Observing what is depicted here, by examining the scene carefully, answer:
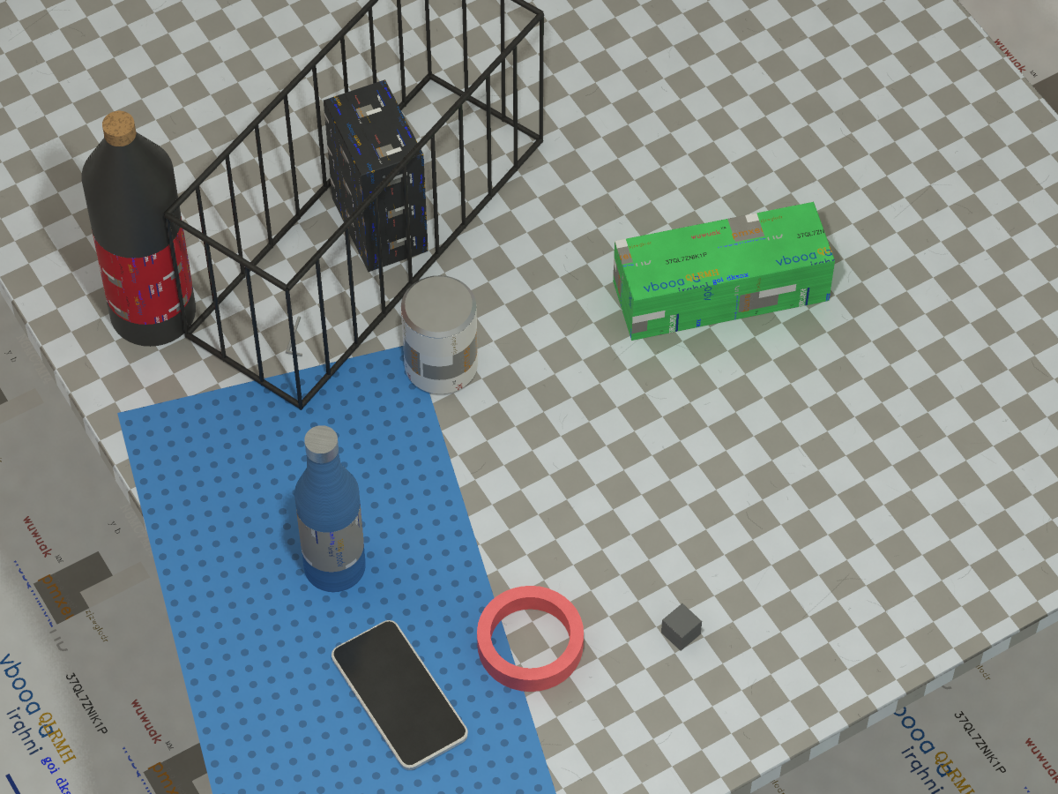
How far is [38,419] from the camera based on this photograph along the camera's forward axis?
12.571 feet

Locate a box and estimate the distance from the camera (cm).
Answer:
[365,161], 299.3 cm

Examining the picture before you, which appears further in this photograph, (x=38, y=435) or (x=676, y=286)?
(x=38, y=435)

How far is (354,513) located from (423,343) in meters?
0.222

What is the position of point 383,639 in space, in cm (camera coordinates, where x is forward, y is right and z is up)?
(288.7, -13.8, -23.0)

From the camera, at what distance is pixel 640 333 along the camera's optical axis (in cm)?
307.3

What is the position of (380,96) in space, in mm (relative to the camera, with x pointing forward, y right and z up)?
(3037, -149, 300)

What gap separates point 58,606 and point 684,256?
104.7cm

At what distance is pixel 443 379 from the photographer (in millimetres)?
3018

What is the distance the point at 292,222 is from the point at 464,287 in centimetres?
25.9

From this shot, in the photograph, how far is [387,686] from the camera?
285.9 centimetres

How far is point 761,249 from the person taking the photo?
305.2cm

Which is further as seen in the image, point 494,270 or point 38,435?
point 38,435

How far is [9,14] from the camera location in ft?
10.858

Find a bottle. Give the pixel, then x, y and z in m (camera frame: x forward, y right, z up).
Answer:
(329, 516), at (2.805, -0.184, -0.110)

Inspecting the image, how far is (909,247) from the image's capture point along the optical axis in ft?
10.311

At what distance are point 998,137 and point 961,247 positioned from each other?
0.152 metres

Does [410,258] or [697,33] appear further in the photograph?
[697,33]

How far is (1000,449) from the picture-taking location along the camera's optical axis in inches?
118.55
